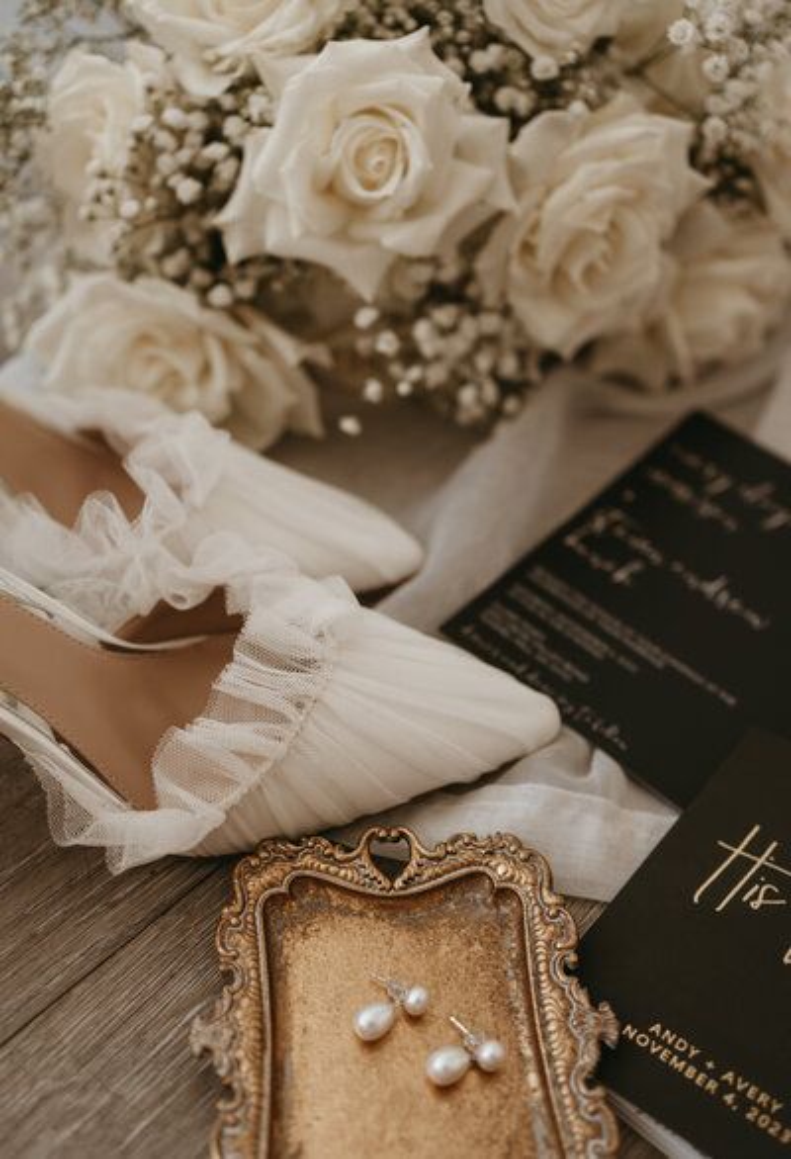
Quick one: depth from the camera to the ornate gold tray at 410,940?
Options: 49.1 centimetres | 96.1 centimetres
49.1 centimetres
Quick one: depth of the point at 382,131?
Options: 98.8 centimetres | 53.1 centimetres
53.1 centimetres
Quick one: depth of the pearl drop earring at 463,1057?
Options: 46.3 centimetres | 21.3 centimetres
46.3 centimetres
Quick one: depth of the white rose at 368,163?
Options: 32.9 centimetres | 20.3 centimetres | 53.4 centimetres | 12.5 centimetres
53.4 centimetres
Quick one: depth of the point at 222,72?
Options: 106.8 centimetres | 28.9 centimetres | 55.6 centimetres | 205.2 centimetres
55.6 centimetres
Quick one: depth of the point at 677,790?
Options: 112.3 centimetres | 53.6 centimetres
53.6 centimetres
